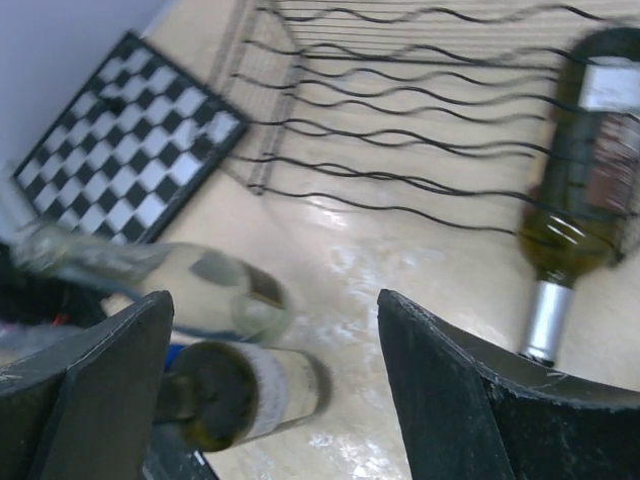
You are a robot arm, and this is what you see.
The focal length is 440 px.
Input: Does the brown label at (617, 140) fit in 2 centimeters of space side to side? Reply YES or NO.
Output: NO
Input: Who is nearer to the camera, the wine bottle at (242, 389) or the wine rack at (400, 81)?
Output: the wine bottle
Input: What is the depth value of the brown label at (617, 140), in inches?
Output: 13.2 inches
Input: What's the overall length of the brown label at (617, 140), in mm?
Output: 77 millimeters
